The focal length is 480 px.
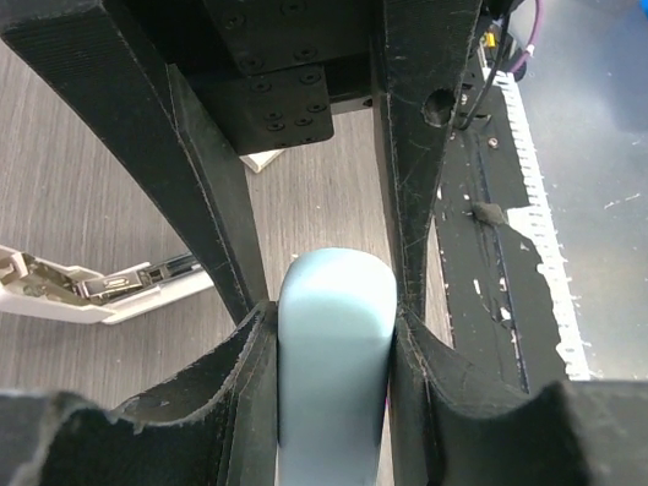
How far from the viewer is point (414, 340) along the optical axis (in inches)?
4.22

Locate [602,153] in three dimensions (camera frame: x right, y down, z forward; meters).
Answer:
(0.306, -0.099, 0.516)

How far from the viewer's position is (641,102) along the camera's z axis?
0.568m

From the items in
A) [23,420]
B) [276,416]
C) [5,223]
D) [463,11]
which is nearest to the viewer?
[23,420]

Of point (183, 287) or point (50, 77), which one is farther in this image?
point (183, 287)

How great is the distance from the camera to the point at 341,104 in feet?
0.557

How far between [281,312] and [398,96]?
0.189ft

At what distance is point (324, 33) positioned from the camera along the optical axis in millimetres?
124

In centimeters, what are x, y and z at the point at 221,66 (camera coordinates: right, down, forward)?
(-2.9, -4.9, 13.6)

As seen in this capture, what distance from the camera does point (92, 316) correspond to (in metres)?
0.298

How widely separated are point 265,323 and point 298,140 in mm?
82

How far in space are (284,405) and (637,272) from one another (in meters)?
0.471

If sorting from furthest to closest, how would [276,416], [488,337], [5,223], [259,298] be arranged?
[488,337], [5,223], [259,298], [276,416]

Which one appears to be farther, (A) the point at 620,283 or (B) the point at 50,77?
(A) the point at 620,283

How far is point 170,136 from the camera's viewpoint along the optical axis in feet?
0.385

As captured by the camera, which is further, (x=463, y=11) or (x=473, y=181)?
(x=473, y=181)

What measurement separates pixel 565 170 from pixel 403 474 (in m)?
0.473

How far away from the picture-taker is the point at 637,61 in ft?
1.966

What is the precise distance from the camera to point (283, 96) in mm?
148

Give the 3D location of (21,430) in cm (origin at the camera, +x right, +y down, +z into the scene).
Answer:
(-2.1, 1.3, 3.3)

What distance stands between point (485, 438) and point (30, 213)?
376 mm

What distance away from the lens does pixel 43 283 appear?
0.821ft

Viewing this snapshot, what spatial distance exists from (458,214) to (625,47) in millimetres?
388
